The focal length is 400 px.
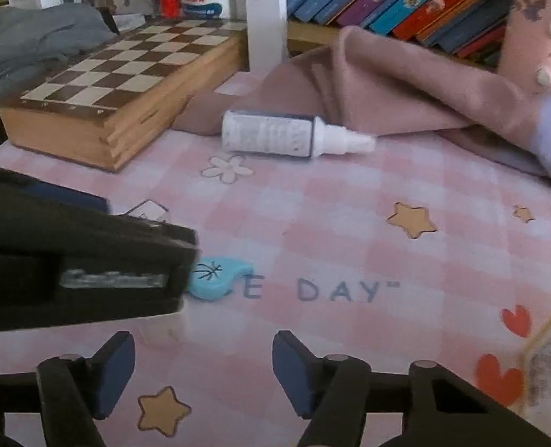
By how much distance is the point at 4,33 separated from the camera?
40.2cm

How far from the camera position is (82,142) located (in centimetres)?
29.3

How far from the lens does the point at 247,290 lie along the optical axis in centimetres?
22.9

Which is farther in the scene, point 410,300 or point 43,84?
point 43,84

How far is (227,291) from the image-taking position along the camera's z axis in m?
0.23

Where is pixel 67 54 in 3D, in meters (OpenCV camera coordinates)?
(-0.228, -0.200, 0.388)

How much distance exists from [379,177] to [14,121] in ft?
1.07

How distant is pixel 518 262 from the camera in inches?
9.98

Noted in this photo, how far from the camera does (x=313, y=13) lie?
0.46m

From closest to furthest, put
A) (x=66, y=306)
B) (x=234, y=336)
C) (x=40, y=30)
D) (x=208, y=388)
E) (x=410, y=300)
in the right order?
(x=66, y=306)
(x=208, y=388)
(x=234, y=336)
(x=410, y=300)
(x=40, y=30)

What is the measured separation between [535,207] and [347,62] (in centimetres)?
21.1

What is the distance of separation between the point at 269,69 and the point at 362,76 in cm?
13.8

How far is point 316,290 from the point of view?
230mm

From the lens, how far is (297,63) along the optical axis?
1.317ft

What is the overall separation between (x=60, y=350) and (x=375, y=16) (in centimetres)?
47.6

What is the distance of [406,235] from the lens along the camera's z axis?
0.873 feet

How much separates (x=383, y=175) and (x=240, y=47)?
0.800ft

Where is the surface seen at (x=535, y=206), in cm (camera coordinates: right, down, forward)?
(23.0, -1.7, 29.9)

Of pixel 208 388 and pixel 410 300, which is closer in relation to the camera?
pixel 208 388

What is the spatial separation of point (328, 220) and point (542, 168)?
23.6cm

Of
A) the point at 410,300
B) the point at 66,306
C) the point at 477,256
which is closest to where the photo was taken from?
the point at 66,306

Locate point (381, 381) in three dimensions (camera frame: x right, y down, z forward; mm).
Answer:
(25, 35, 85)

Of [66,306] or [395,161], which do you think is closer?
[66,306]
